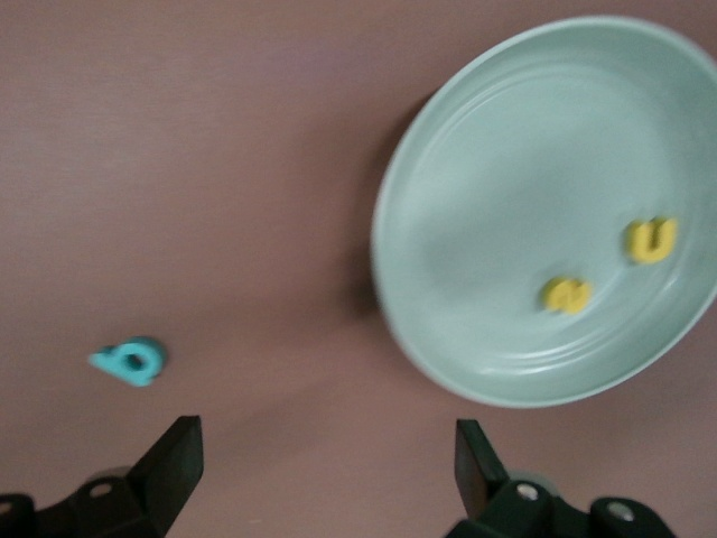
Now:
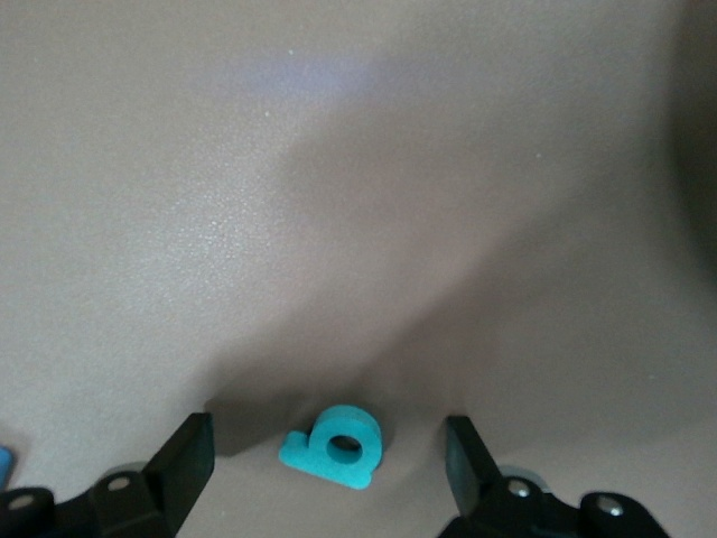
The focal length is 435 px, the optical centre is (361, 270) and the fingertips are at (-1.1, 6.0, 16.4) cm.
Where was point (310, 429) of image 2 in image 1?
[113, 347]
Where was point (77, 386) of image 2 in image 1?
out of view
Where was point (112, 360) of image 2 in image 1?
out of view
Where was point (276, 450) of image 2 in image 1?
[89, 356]
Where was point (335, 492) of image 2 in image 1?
[122, 387]
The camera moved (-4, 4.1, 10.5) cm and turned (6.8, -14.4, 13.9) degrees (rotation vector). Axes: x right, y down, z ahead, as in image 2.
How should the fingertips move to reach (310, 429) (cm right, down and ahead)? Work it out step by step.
Match in image 1: (113, 347)
Lens distortion: too large to triangulate
Depth: about 14.8 cm
Right of the camera = (x - centre x) * depth / focal length = (310 - 361) * 14.8 / 435 = -1.7 cm
Down from the camera = (y - centre y) * depth / focal length = (429 - 270) * 14.8 / 435 = 5.4 cm
From the fingertips = (right, down, depth) - fingertips = (-1.7, 5.4, 14.8) - (-1.1, 6.0, 16.4) = (-0.6, -0.6, -1.6) cm
Would closing now pinch that exact spot? yes
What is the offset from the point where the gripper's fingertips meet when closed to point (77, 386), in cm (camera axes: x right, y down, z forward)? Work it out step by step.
Match in image 1: out of view, so can't triangulate
Depth: about 15.1 cm
Right of the camera: about -10.0 cm
Down from the camera: about 4.1 cm
From the fingertips = (right, down, depth) - fingertips = (-10.0, 4.1, 15.1) - (-1.1, 6.0, 16.4) = (-8.9, -1.9, -1.3) cm
Would closing now pinch that exact spot? no
